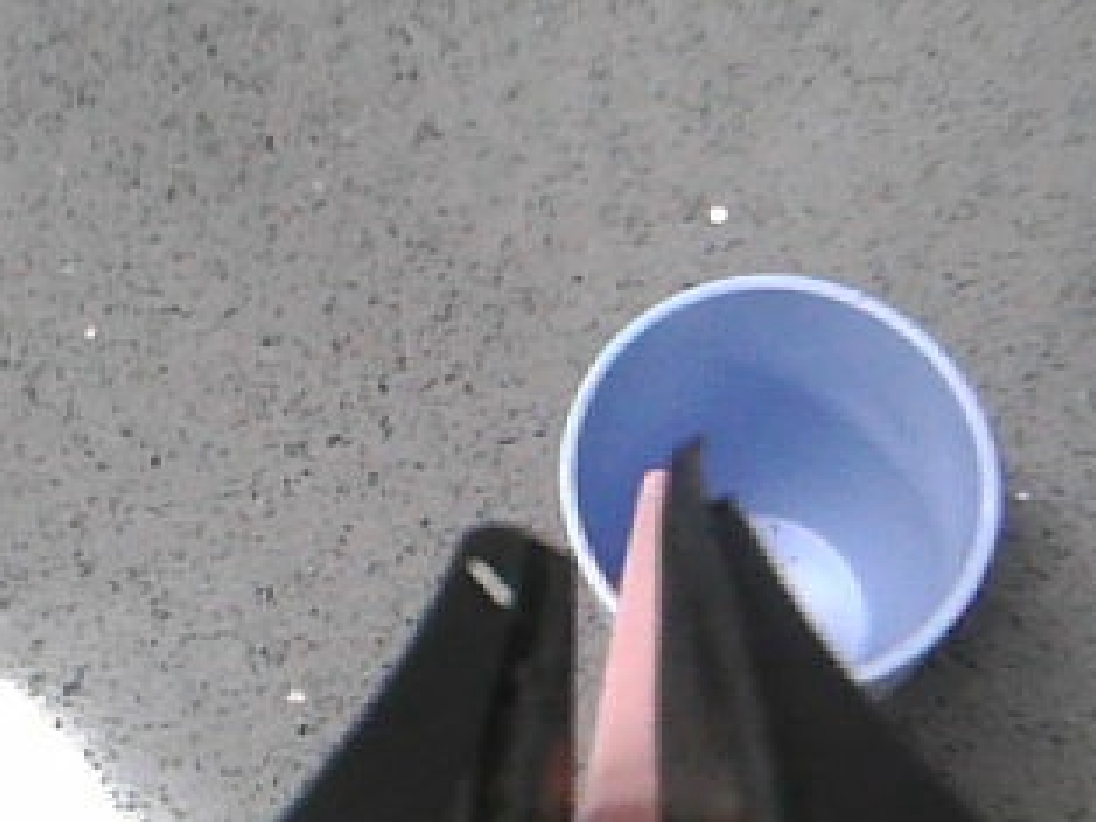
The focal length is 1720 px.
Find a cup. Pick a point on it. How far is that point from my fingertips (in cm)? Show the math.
Where the fingertips would meet: at (621, 652), depth ≈ 11.7 cm
Cup: at (849, 438), depth ≈ 36.8 cm
Ahead = object depth - fingertip depth = 36.8 - 11.7 = 25.1 cm
Right of the fingertips ≈ 5.5 cm
Down from the fingertips ≈ 2.3 cm
Total distance = √(ahead² + right² + down²) = √(25.1² + 5.5² + 2.3²) = 25.8 cm
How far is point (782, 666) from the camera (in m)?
0.092
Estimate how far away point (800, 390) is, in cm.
35.9
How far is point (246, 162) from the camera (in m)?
0.472
